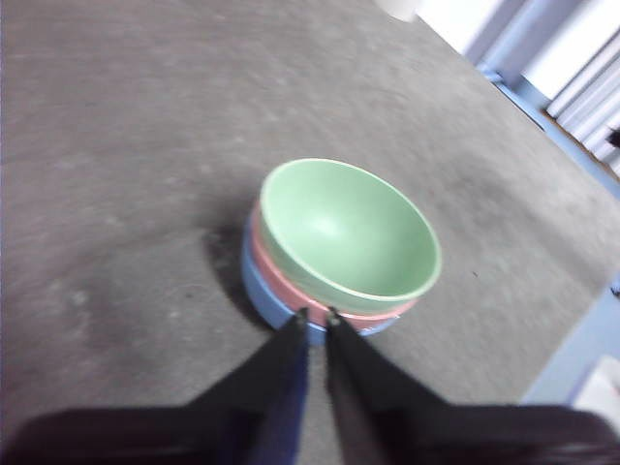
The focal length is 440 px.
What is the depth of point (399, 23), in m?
0.99
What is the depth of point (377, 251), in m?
0.41
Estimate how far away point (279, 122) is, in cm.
58.4
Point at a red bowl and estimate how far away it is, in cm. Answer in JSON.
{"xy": [282, 285], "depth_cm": 30.6}
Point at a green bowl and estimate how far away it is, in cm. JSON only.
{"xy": [346, 228], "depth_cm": 42.6}
